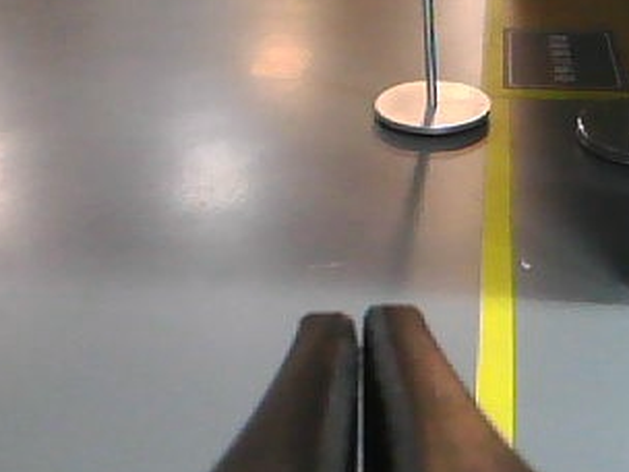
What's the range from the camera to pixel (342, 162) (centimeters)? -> around 217.6 cm
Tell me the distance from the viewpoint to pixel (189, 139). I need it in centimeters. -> around 231.2 cm
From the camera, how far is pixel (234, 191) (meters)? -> around 2.092 m
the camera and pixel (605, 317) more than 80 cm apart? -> yes
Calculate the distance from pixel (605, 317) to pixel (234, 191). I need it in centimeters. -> around 80.1 cm
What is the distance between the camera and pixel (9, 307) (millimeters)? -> around 1785 mm
